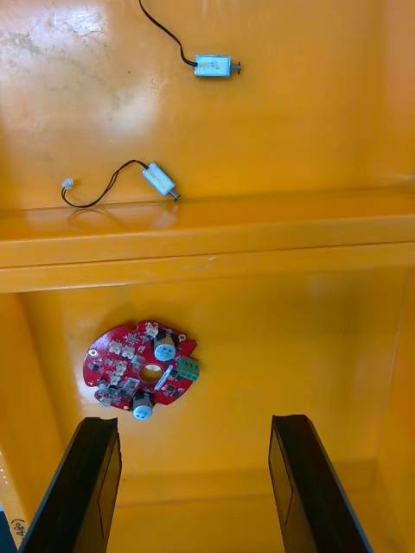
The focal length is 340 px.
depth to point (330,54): 20.7 centimetres
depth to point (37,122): 21.8 centimetres
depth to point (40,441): 28.0 centimetres
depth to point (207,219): 19.2 centimetres
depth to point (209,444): 31.8 centimetres
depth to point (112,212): 22.2 centimetres
